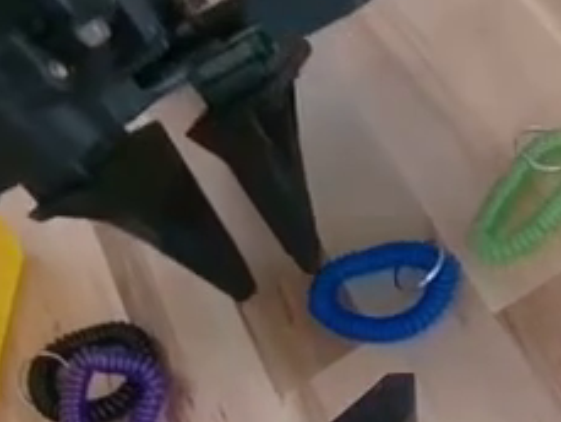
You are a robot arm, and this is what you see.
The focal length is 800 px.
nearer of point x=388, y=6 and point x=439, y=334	point x=439, y=334
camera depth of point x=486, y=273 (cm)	30.4
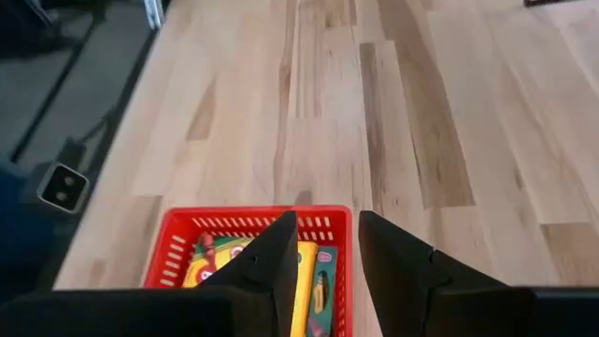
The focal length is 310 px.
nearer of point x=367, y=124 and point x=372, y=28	point x=367, y=124
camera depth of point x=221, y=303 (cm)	3.6
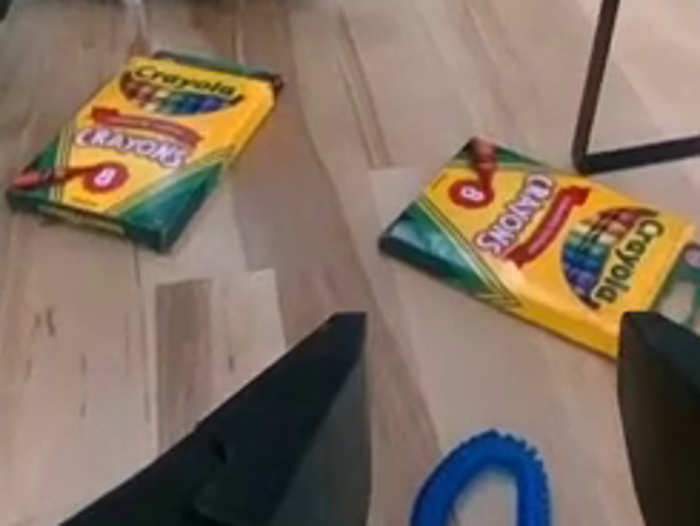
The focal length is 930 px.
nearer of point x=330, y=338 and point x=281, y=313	point x=330, y=338
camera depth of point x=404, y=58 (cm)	44.8
